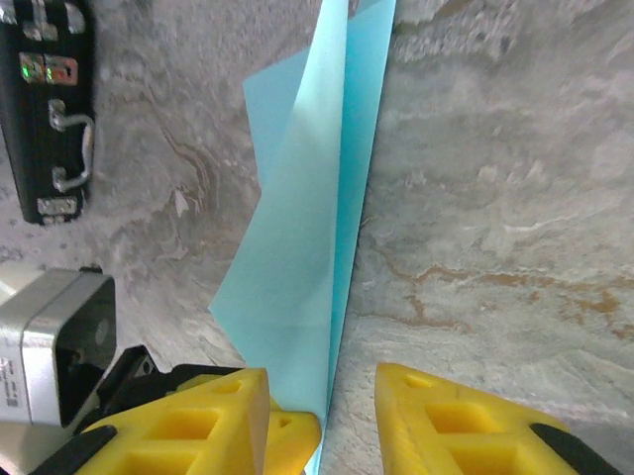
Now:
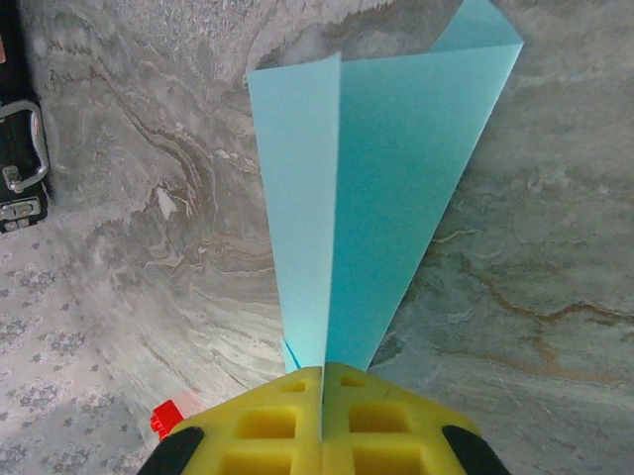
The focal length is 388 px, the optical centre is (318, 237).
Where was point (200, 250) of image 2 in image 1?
[201, 243]
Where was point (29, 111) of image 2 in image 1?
[85, 123]
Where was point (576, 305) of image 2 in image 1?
[432, 268]
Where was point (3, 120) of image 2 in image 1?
[64, 129]
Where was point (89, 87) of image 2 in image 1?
[137, 108]
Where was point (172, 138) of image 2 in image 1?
[193, 149]
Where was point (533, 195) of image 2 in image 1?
[408, 190]
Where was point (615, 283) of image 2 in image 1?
[451, 250]
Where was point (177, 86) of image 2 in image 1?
[202, 110]
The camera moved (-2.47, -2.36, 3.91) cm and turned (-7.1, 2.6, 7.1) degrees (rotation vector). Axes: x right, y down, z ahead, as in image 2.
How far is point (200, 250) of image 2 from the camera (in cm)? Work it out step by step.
In image 1: (201, 243)
Lens distortion: small
With the camera's turn undone = (201, 243) rotated by (7.1, -2.6, -7.1) degrees = (180, 210)
Shift in y = 210 − 250 = -40 px
Pixels from centre = 210 − 237 = -27 px
Depth = (focal length × move down − pixels from centre × move ahead) / shift = (388 × (-2.36) − (-27) × 3.91) / (-40) = (-915.68 − (-105.57)) / (-40) = -810.11 / (-40) = 20.3 cm
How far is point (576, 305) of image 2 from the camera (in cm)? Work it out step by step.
In image 1: (432, 268)
Lens distortion: small
With the camera's turn undone = (432, 268) rotated by (7.1, -2.6, -7.1) degrees = (413, 207)
Shift in x = 413 − 576 = -163 px
Pixels from centre = 413 − 318 = 95 px
Depth = (focal length × move right − pixels from centre × move ahead) / shift = (388 × (-2.47) − 95 × 3.91) / (-163) = (-958.36 − 371.45) / (-163) = -1329.81 / (-163) = 8.2 cm
